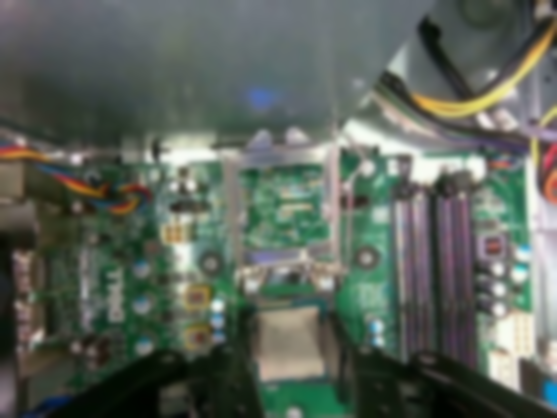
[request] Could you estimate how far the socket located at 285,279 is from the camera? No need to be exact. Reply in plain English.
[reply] 16 centimeters or so.
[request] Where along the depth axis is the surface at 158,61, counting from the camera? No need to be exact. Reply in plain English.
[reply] Maybe 8 centimeters.
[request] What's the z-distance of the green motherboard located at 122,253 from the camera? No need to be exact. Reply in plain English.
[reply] I'd estimate 17 centimeters.
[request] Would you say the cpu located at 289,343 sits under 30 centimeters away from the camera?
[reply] yes
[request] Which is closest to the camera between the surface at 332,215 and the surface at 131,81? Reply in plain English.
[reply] It's the surface at 131,81.
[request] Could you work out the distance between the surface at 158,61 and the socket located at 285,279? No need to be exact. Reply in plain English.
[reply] Looks like 11 centimeters.
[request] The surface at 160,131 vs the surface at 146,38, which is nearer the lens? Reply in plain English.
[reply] The nearer one is the surface at 146,38.
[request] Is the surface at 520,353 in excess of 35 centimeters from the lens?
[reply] no
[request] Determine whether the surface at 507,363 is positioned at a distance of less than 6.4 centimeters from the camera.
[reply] no
